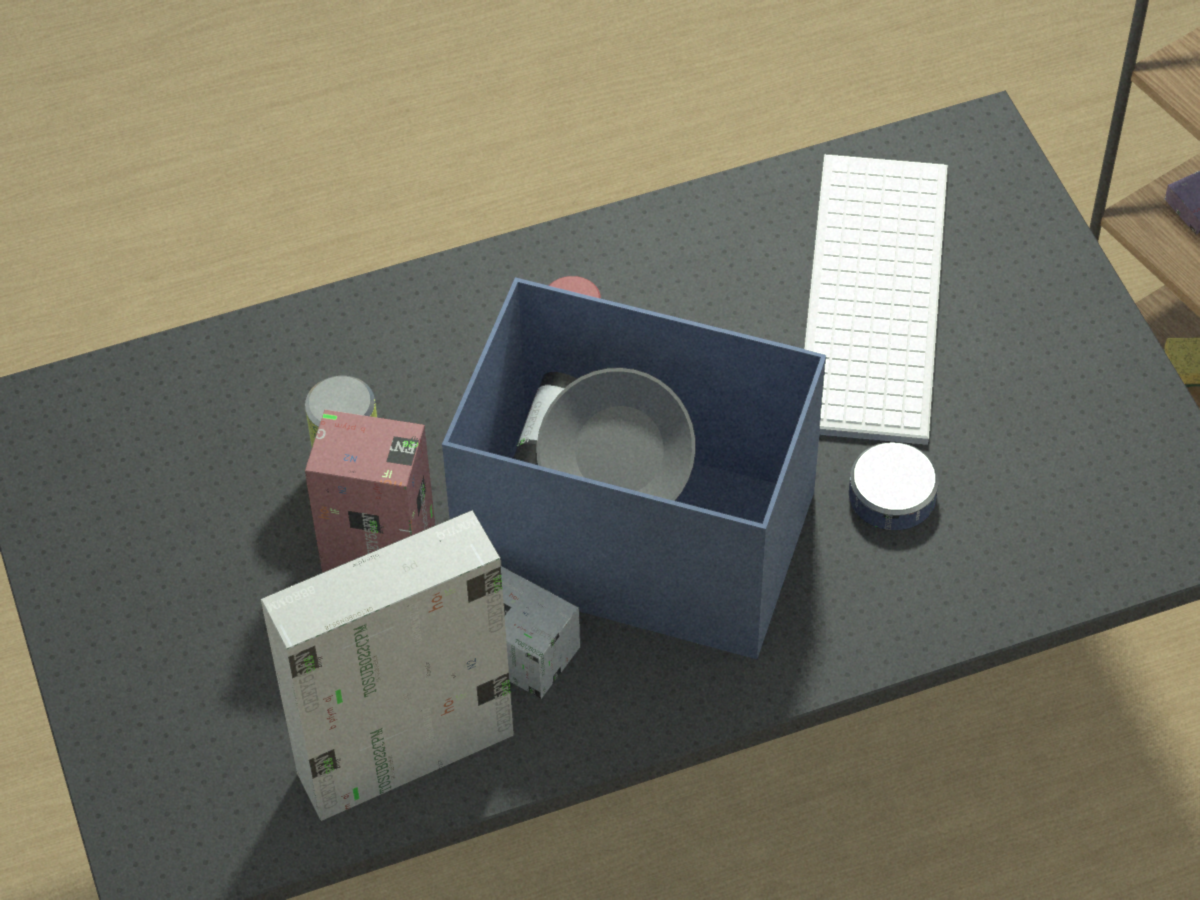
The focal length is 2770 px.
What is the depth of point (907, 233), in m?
2.867
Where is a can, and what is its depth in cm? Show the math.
Position in the image: (893, 486)
Edge pixels: (850, 481), (936, 491)
Apparent span = sqrt((936 - 850)^2 + (491 - 481)^2) = 87 px
Actual span: about 8.2 cm
Distance from the camera = focal length * actual span / apparent span = 2770 * 8.2 / 87 = 261.1 cm
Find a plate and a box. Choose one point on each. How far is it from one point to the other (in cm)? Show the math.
Plate: at (620, 433), depth: about 256.7 cm
Box: at (367, 485), depth: about 250.8 cm
Offset in the image plane: about 23.4 cm
Depth offset = 256.7 - 250.8 = 5.9 cm
Distance = sqrt(offset in the image plane^2 + depth offset^2) = sqrt(23.4^2 + 5.9^2) = 24.1 cm
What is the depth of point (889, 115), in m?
4.018
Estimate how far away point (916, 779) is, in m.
3.388
